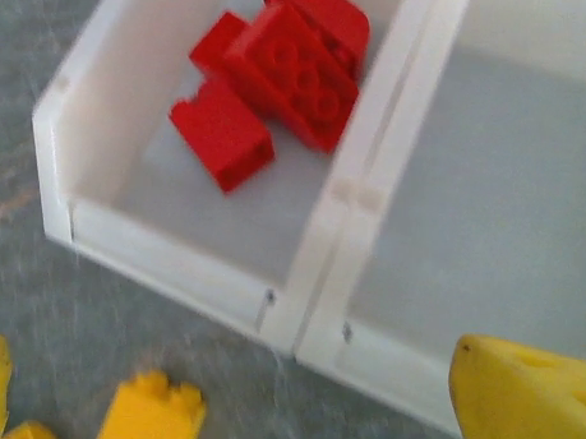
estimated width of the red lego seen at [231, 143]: 3.0cm.
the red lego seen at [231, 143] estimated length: 4.5cm.
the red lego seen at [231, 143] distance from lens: 21.9cm.
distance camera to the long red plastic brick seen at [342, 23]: 22.7cm.
